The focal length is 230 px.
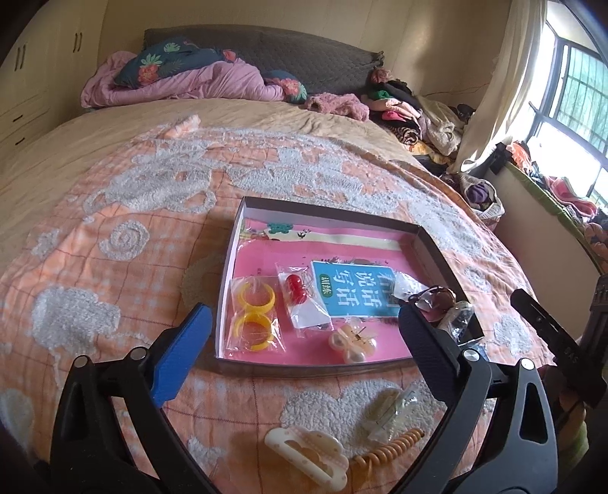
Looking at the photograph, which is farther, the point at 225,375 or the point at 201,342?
the point at 225,375

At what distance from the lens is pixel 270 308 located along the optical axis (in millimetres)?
217

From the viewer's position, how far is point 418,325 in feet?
0.275

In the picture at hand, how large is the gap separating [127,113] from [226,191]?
0.959 m

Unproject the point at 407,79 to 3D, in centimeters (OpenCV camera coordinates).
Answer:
(102.0, -161.1, 173.2)

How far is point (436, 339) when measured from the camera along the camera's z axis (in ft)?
0.233

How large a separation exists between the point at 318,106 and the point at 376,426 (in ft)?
4.724

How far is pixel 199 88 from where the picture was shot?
104.6 cm

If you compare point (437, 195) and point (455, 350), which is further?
point (437, 195)

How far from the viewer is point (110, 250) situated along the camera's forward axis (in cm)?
22.8

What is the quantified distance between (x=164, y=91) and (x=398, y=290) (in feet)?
4.812

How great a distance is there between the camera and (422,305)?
0.897 feet

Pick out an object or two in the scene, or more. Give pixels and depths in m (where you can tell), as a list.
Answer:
- small clear packet (388, 412)
- clear bag (254, 317)
- cream hair clip (308, 456)
- watch (433, 296): 0.279 m
- pearl bow clip (352, 342): 0.193 m
- blue booklet (355, 289): 0.274 m

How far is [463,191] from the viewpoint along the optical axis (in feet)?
4.230

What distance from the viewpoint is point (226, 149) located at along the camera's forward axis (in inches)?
20.06

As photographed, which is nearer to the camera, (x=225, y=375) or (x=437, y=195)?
(x=225, y=375)

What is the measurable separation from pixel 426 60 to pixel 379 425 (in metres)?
2.706

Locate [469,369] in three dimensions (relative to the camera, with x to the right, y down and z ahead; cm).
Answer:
(5.4, 4.1, 5.3)
